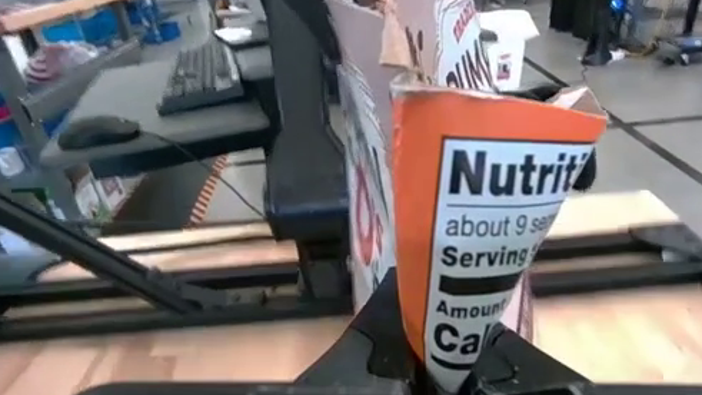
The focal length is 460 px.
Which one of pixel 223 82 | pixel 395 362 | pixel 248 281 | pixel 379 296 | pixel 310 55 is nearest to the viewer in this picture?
pixel 395 362

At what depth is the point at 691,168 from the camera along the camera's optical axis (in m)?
2.43

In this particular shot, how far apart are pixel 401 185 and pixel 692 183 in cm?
284.3

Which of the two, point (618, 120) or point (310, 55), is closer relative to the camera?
point (310, 55)

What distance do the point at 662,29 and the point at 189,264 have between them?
5.55 metres

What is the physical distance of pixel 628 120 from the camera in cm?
306.7

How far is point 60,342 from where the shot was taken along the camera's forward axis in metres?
0.48

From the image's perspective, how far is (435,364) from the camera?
0.231 feet

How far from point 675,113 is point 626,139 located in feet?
1.86

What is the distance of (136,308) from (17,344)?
12.7 centimetres

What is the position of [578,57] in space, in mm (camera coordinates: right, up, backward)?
(2273, 1392, -4523)

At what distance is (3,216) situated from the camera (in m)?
0.41

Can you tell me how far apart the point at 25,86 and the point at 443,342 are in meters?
2.36

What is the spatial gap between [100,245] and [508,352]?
45.7 cm

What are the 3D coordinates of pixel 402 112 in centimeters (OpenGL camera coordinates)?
(0.7, 1.1, -6.0)

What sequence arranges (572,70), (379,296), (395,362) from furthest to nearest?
(572,70) → (379,296) → (395,362)

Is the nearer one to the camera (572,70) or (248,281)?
(248,281)

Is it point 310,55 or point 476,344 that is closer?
point 476,344

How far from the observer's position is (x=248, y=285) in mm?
508

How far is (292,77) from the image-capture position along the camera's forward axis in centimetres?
37.1

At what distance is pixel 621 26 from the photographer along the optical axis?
4.69 m

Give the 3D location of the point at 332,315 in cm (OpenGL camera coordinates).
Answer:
(-1.8, -11.9, -46.3)

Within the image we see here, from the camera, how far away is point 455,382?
0.221 feet
